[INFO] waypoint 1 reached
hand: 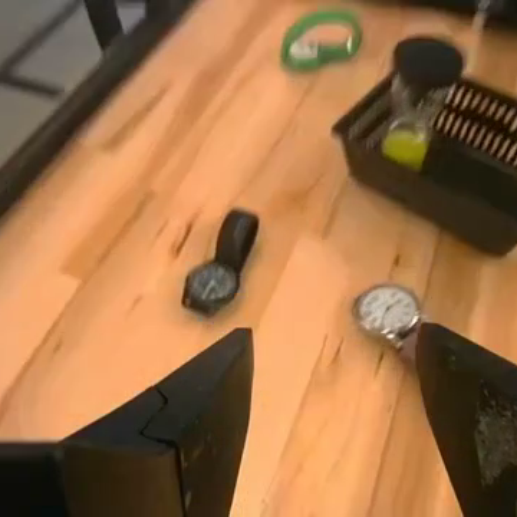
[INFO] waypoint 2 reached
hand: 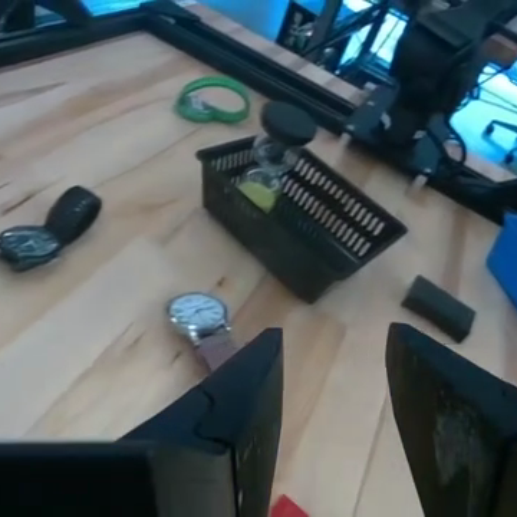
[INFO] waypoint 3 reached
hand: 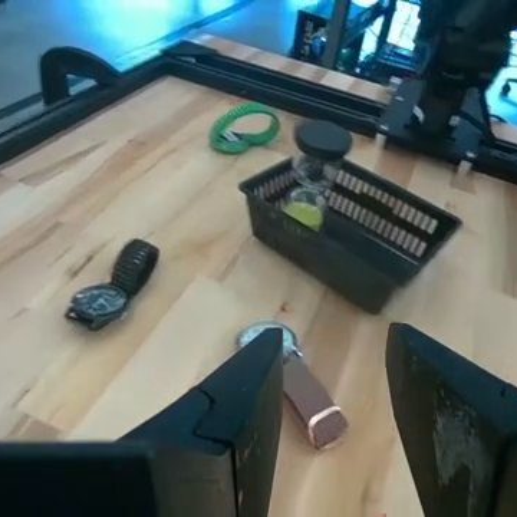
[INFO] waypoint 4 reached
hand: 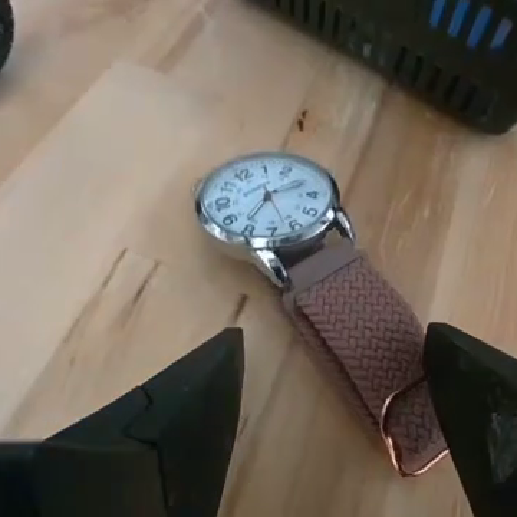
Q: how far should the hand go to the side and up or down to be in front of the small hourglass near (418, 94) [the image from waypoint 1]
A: Right 6.8 centimetres, up 5.6 centimetres
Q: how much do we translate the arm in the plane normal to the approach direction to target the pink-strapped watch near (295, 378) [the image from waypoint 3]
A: Left 1.2 centimetres, down 11.1 centimetres
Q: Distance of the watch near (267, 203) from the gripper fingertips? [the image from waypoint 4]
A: Approx. 4.2 centimetres
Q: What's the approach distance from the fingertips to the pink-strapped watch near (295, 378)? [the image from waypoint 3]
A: Approx. 15.2 centimetres
